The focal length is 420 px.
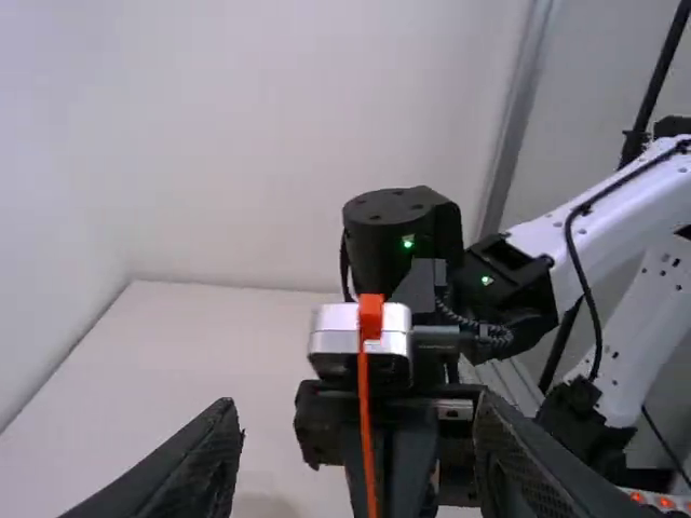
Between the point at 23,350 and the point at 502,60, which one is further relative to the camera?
the point at 502,60

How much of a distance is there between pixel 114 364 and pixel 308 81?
1.992 ft

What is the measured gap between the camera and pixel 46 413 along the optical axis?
579 millimetres

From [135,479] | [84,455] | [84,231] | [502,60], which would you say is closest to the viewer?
[135,479]

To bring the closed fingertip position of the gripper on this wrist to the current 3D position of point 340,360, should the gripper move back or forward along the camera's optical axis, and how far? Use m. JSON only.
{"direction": "forward", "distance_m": 0.081}

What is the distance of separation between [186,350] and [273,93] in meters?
0.504

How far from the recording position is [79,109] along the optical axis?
2.340 ft

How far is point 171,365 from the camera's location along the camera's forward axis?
2.297ft

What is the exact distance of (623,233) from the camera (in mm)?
317

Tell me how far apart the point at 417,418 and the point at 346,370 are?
0.044 meters

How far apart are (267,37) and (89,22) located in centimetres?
30.4

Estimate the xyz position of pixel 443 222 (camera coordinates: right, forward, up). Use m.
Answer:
(0.055, 0.263, 0.025)

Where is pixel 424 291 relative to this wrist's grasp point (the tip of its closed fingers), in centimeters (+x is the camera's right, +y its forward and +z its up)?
(3.1, 9.7, 2.1)

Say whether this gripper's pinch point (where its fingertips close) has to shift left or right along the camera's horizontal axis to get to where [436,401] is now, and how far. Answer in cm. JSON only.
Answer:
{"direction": "right", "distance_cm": 4.0}

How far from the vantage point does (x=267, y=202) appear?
2.936 feet

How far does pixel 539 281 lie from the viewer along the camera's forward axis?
0.946 feet

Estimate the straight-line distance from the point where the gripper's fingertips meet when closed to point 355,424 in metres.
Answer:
0.114

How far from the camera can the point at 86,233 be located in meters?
0.760

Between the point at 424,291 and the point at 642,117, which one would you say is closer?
the point at 424,291

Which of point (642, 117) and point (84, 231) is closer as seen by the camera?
point (642, 117)

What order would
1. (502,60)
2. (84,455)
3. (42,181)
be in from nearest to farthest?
(84,455), (42,181), (502,60)

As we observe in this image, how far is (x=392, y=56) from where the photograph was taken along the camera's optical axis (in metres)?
0.793

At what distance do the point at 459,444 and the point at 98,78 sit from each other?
0.875 metres

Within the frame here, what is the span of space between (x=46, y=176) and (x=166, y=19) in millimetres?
344

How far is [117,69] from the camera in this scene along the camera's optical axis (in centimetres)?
76.3

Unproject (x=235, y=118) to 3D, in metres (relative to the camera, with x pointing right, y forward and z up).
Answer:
(-0.232, 0.818, 0.282)

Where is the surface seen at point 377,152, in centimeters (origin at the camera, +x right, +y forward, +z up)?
(4.6, 86.8, 22.7)
